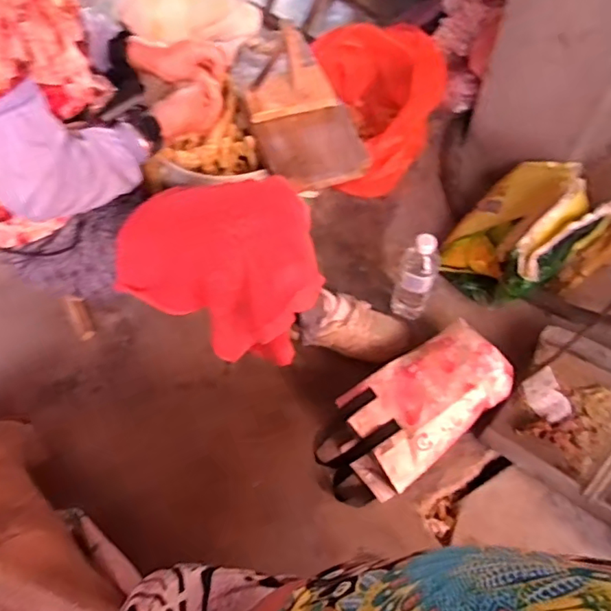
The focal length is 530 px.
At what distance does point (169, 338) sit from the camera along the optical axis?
3.432ft

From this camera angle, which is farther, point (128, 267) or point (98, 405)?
point (98, 405)

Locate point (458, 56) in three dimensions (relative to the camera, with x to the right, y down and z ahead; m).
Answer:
(0.357, -0.582, 1.308)

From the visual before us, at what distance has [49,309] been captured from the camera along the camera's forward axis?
1.096 meters

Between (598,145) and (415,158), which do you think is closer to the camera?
(598,145)

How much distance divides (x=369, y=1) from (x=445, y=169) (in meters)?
0.652

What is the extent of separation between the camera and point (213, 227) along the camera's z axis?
2.081 ft

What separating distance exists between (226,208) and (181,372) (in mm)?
475

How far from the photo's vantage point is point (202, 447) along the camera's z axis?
92.4 cm

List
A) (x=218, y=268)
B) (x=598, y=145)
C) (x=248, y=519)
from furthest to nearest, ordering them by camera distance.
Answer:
1. (x=598, y=145)
2. (x=248, y=519)
3. (x=218, y=268)

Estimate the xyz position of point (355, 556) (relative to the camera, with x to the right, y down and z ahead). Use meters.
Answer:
(0.082, 0.412, 0.845)

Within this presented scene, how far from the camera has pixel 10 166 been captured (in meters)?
0.597

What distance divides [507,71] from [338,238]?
1.519 feet

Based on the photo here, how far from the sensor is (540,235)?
96.6cm

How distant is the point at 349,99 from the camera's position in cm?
140.7

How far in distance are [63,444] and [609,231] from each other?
1064 mm

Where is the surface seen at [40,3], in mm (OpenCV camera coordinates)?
(-320, -363, 641)

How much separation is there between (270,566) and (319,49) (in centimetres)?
118.6

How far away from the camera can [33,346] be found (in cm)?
104.3

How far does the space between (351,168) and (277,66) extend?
238 millimetres

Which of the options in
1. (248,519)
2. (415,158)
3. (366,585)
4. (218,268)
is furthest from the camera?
(415,158)

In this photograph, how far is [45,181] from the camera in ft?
2.078

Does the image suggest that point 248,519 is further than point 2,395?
No
